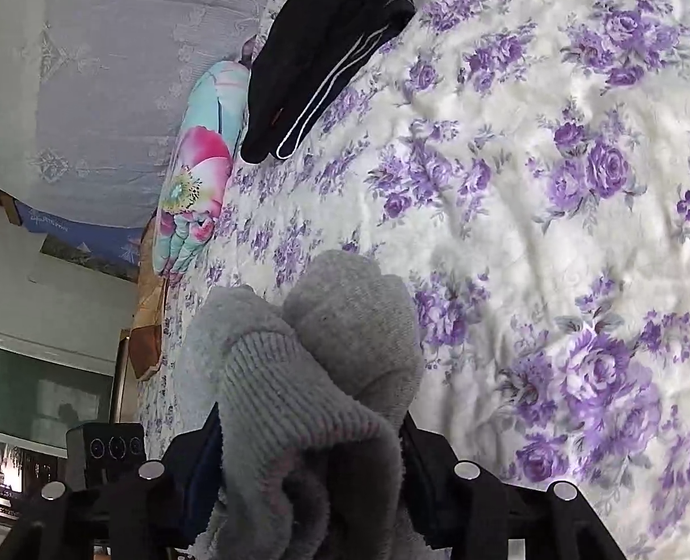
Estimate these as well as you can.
* **the flowered sheet at (593, 213) distance from lens:** 11.0 cm
* **measured distance the spot at (539, 309) to the spot at (468, 54):** 17.3 cm
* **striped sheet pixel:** not in view
* **bright floral pillow visible:** YES
